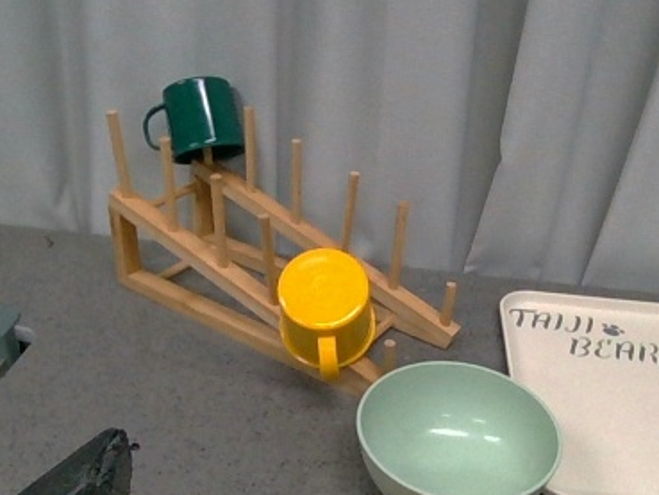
Say how far the point at (47, 435) is from the point at (618, 372). (Unit: centimeters)
47.7
Say how far the point at (302, 469) is from the point at (409, 417). (Unit: centimeters)
8.6
Say how far the point at (597, 460) is from the point at (231, 170). (Unit: centimeters)
44.4
How far is the point at (47, 435) from me, looking through this camera in centimeters?
52.0
Say which is more distant from the camera: the point at (618, 372) or the point at (477, 447).
point at (618, 372)
Depth estimate for the point at (597, 460), please. (Unit: centimeters)
51.2
What's the camera's distance to the point at (409, 417) in centimeters?
50.9
